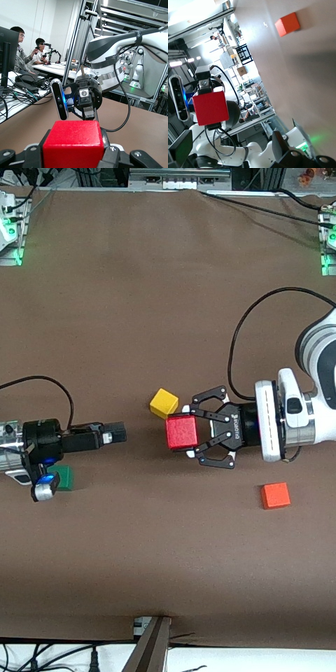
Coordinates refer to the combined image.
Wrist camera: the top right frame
Along the tool axis, the red block located at (x=210, y=107) sits beyond the tool tip by 8.7cm.
The side of the gripper that the red block located at (x=210, y=107) is on is the left.
